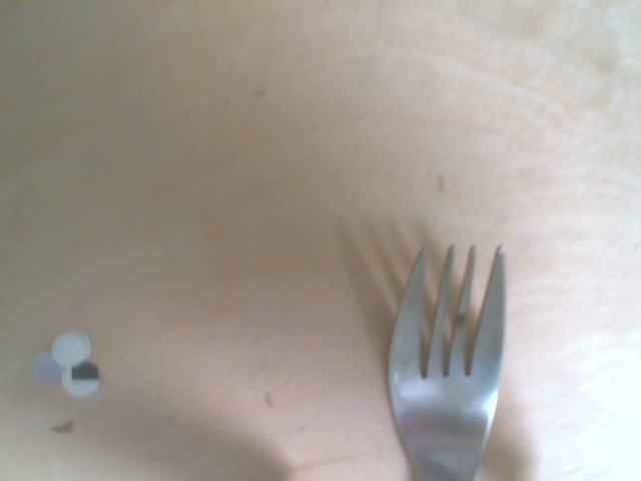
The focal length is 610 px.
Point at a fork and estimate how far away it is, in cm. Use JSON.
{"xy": [444, 410], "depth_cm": 15.1}
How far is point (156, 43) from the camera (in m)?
0.143
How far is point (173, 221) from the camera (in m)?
0.147
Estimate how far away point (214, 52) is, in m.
0.144
